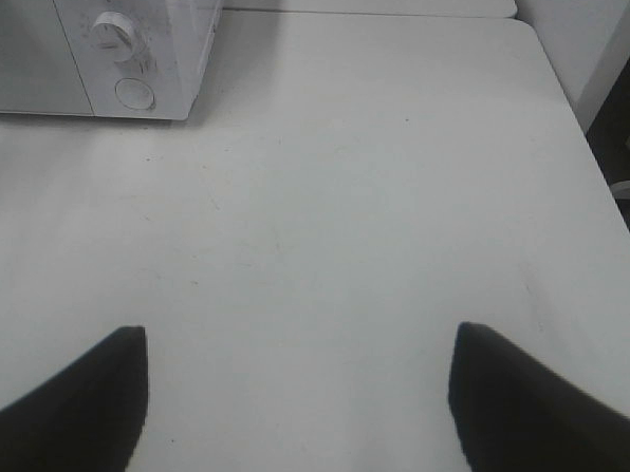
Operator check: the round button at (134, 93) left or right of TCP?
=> left
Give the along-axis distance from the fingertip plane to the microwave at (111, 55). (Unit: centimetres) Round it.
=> 37
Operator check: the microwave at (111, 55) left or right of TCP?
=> left
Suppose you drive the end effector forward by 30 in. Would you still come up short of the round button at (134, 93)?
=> no
